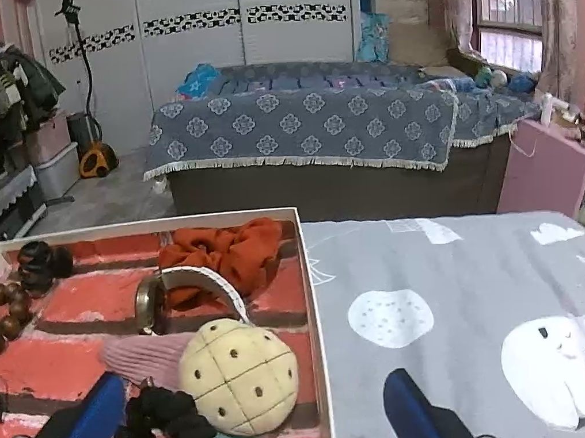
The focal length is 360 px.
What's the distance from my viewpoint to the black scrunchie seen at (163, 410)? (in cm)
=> 14.9 cm
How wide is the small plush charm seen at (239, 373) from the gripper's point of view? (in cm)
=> 5.9 cm
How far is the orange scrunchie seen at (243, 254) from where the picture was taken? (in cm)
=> 24.5 cm
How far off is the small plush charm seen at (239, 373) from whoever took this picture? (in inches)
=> 6.3 in
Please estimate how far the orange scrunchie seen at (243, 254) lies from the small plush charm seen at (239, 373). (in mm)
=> 104 mm
